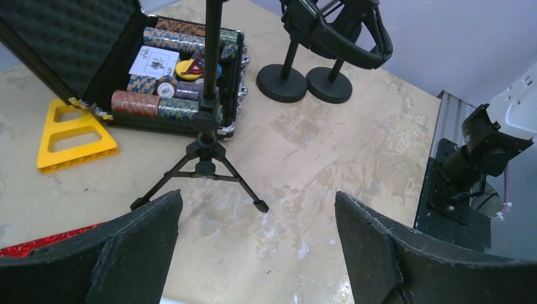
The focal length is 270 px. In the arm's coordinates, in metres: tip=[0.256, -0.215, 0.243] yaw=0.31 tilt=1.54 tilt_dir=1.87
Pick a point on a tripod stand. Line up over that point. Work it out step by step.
Tripod stand: pixel (206, 149)
Where the gripper would land: (227, 295)
Gap right in the image ≈ -0.043 m
Gap up in the image ≈ 0.109 m
Image right, in the arm's axes = (cos(yaw), sin(yaw)) = (cos(0.31), sin(0.31)) = (0.952, 0.305)
Image up, in the arm's axes = (-sin(yaw), cos(yaw)) = (-0.305, 0.952)
Move = gap right × image right + gap up × image up = -0.043 × (0.952, 0.305) + 0.109 × (-0.305, 0.952) = (-0.074, 0.091) m
New position = tip + move = (0.256, -0.215) + (-0.074, 0.091) = (0.182, -0.124) m
Distance to move = √((-0.074)² + 0.091²) = 0.117 m
Lined up already (within 0.02 m)? 0.117 ≥ 0.02, so no
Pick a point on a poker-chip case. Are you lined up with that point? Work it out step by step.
Poker-chip case: pixel (75, 39)
Where the gripper would land: (227, 295)
Gap right in the image ≈ -0.264 m
Gap up in the image ≈ 0.313 m
Image right, in the arm's axes = (cos(yaw), sin(yaw)) = (cos(0.31), sin(0.31)) = (0.952, 0.305)
Image up, in the arm's axes = (-sin(yaw), cos(yaw)) = (-0.305, 0.952)
Move = gap right × image right + gap up × image up = -0.264 × (0.952, 0.305) + 0.313 × (-0.305, 0.952) = (-0.347, 0.217) m
New position = tip + move = (0.256, -0.215) + (-0.347, 0.217) = (-0.091, 0.002) m
Distance to move = √((-0.347)² + 0.217²) = 0.409 m
Lined up (within 0.02 m)? 0.409 ≥ 0.02, so no
